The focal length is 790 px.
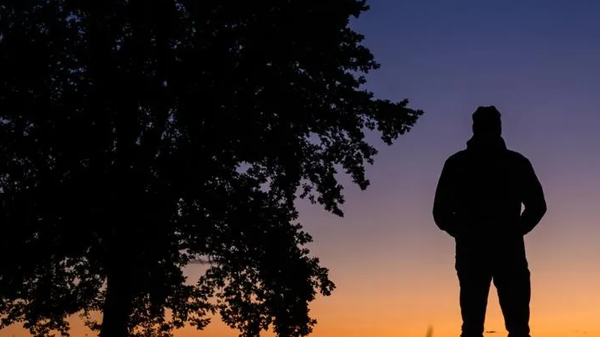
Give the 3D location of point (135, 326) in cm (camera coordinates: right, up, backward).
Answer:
(-418, -403, -2075)

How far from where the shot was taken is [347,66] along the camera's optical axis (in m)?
18.7

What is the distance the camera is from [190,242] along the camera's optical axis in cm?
1825

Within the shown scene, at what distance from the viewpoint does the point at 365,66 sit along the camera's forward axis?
18921 mm

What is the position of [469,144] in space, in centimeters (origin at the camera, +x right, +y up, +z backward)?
(168, 24, -773)

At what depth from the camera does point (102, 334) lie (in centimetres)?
1732

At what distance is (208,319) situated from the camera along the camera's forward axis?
20111mm

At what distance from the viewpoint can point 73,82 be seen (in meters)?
17.2

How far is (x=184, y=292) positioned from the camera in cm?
1931

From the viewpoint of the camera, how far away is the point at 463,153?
7744mm

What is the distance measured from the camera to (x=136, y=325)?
68.5ft

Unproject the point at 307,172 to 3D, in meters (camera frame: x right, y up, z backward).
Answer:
(0.18, -0.09, -19.09)
